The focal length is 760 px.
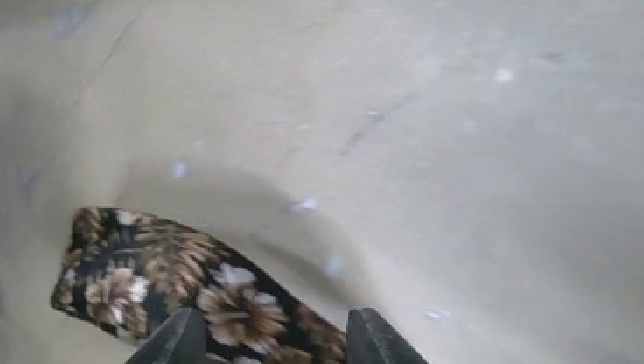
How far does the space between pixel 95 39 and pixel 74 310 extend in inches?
4.12

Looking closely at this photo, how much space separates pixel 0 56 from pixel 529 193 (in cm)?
23.5

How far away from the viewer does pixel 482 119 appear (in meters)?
0.214

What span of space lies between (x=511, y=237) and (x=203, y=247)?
0.319ft

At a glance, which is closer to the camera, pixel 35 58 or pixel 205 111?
pixel 205 111

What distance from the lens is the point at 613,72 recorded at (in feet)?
0.646

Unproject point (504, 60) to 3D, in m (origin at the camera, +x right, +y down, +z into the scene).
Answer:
(0.049, -0.032, 0.211)

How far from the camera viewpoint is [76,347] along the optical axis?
295 millimetres

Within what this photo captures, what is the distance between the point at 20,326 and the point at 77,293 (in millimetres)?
60

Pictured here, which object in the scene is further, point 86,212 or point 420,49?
point 86,212

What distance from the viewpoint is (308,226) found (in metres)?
0.241

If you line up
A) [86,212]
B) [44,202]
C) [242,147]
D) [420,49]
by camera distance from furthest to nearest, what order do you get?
[44,202] → [86,212] → [242,147] → [420,49]

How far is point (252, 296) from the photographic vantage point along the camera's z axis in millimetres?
235

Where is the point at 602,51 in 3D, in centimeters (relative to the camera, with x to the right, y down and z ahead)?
(7.1, -3.2, 19.9)

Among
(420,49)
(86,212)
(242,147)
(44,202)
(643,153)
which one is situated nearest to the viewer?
(643,153)

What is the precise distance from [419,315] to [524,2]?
3.57 inches

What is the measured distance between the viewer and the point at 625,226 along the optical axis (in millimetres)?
193

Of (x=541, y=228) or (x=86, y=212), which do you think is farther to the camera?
(x=86, y=212)

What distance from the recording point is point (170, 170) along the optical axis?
0.893 ft

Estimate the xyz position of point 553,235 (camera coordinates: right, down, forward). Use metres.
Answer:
(0.061, 0.014, 0.202)

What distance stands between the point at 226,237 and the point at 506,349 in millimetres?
101

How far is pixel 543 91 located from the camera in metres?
0.206

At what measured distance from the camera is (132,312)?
0.829 ft
